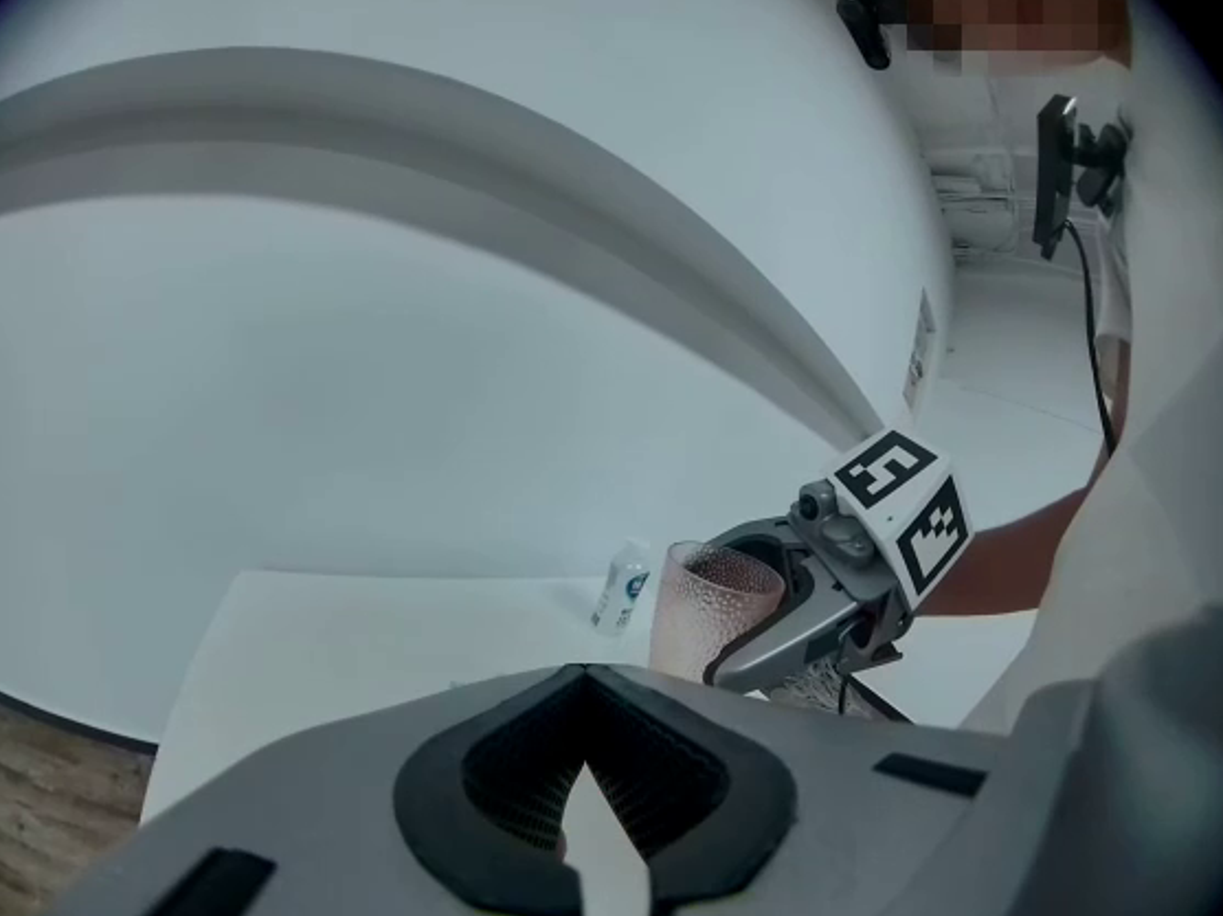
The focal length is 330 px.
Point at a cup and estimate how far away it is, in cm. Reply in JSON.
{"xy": [719, 609], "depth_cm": 16.4}
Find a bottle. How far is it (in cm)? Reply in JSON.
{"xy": [629, 587], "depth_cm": 54.8}
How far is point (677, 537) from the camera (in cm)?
90.5
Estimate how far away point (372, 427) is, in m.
0.475
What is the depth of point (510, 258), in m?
0.466
